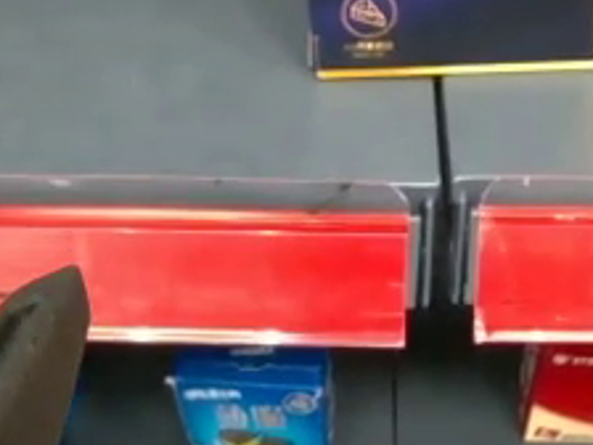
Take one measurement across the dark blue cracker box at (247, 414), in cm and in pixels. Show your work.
Actual size ≈ 9.6 cm
Edge pixels: (181, 414), (329, 414)
Apparent size = 329 − 181 = 148 px
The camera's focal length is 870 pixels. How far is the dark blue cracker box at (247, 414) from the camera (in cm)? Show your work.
Distance = focal length × actual size / apparent size = 870 × 9.6 / 148 = 56.4 cm
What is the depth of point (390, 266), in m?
0.24
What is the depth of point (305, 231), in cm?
23.8
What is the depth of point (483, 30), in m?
0.26
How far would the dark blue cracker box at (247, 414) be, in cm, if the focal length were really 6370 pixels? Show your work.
Distance = focal length × actual size / apparent size = 6370 × 9.6 / 148 = 413.2 cm
